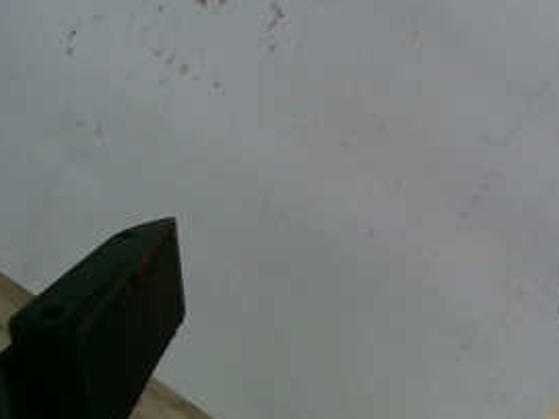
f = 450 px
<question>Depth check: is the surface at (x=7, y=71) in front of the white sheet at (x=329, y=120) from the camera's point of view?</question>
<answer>No</answer>
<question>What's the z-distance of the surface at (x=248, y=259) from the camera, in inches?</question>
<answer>12.1</answer>
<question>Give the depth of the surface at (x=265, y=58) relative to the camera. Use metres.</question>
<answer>0.289</answer>
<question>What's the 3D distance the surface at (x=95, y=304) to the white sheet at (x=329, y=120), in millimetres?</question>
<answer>235</answer>
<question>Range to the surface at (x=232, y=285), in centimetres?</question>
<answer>31.2</answer>
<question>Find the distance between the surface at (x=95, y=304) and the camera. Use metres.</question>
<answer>0.068</answer>
